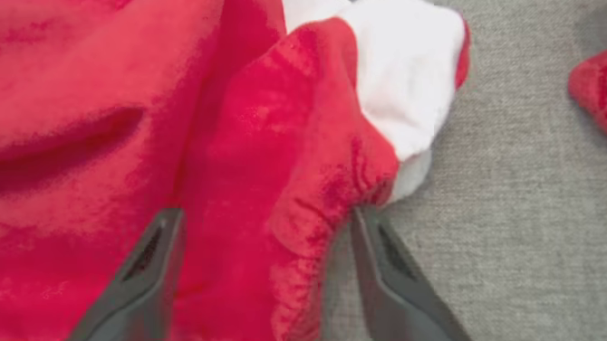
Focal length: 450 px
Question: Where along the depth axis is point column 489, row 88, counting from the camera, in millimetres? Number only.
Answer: 145

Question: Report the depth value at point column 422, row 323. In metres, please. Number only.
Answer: 0.08

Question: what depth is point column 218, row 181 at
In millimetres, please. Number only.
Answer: 120

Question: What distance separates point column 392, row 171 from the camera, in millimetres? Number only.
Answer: 105

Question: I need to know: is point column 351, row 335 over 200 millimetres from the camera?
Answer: no

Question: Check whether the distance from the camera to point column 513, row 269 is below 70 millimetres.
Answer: no

